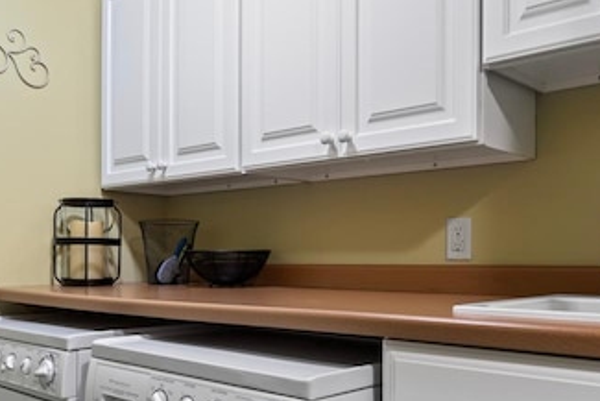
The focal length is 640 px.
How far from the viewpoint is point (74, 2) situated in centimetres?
248

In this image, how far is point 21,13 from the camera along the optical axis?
2311 mm

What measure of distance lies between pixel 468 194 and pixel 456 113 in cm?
37

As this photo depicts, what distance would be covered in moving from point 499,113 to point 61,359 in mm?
1246

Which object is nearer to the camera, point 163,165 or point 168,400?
point 168,400

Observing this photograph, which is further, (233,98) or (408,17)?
(233,98)

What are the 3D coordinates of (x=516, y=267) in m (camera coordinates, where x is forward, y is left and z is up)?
(1.71, -0.57, -0.18)

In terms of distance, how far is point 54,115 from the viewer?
239 centimetres

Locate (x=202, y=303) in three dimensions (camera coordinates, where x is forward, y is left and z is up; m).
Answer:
(1.53, 0.24, -0.25)

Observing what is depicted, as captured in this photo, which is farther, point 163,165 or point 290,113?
point 163,165

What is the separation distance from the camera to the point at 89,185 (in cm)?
248

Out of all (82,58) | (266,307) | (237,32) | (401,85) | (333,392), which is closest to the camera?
(333,392)

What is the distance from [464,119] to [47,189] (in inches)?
61.0

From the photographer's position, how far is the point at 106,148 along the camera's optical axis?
2.48 m

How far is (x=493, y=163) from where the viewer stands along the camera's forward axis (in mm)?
1794

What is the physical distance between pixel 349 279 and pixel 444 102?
0.72 m

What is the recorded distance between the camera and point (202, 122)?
83.5 inches

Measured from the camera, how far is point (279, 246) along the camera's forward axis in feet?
7.60

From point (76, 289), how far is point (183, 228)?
54 centimetres

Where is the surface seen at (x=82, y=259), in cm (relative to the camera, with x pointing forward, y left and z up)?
(230, 80, -22)

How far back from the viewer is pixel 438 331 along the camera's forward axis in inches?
42.8

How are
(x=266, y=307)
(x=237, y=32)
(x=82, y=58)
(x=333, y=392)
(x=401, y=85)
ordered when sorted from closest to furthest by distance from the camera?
(x=333, y=392)
(x=266, y=307)
(x=401, y=85)
(x=237, y=32)
(x=82, y=58)

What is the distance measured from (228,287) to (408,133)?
861 millimetres
